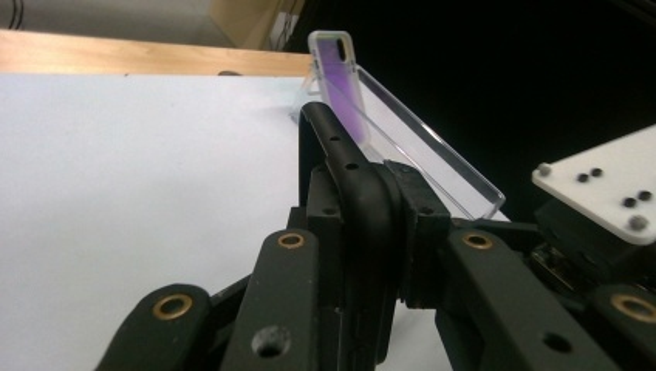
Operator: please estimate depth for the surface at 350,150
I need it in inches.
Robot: 4.3 inches.
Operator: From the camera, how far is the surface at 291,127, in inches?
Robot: 16.3 inches.
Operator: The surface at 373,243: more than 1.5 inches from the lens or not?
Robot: Yes.
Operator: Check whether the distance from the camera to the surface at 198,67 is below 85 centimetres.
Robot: Yes.
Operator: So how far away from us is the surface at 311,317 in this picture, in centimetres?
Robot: 5.2 centimetres.
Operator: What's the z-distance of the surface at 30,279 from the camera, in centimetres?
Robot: 18.8 centimetres.
